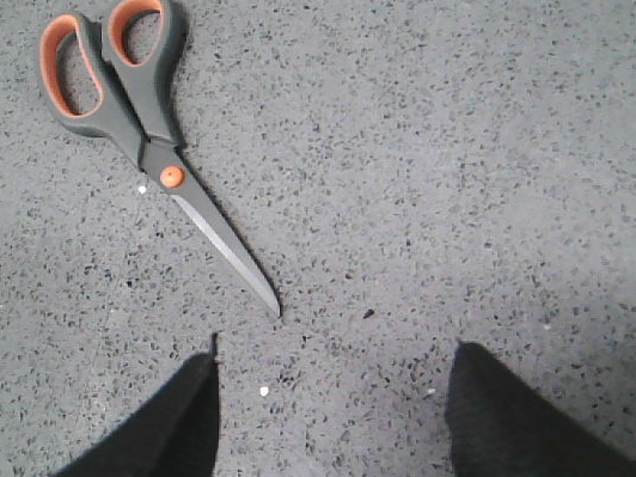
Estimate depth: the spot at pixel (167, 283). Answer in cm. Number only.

25.2

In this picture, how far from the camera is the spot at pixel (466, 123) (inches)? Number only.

9.6

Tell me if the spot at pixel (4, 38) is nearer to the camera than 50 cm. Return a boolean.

True

